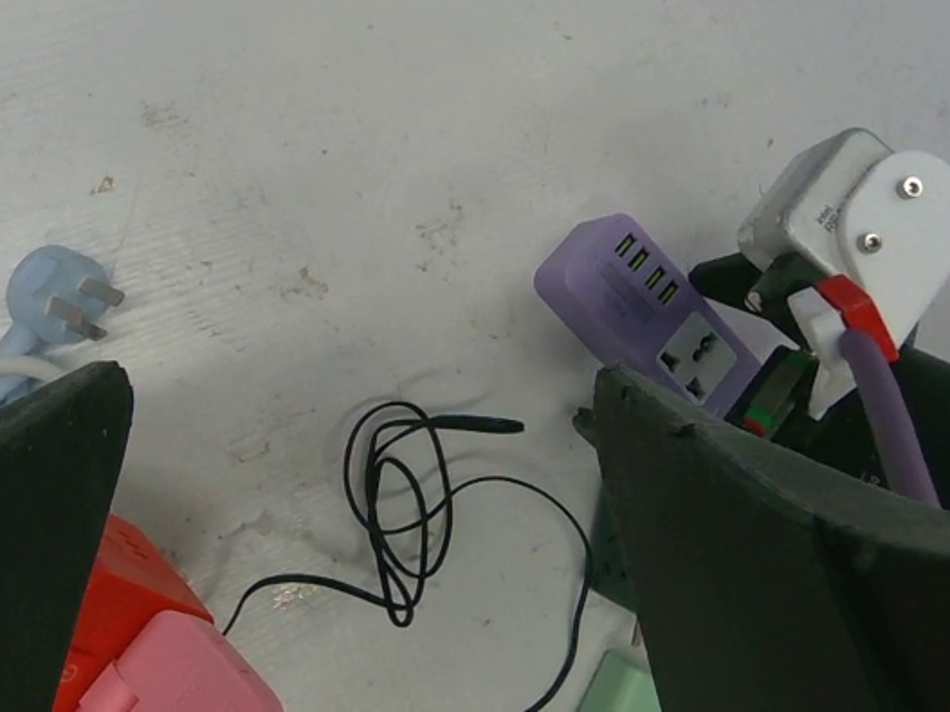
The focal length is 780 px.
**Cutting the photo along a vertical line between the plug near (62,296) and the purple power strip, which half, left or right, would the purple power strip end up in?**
right

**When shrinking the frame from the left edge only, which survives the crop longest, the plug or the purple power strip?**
the purple power strip

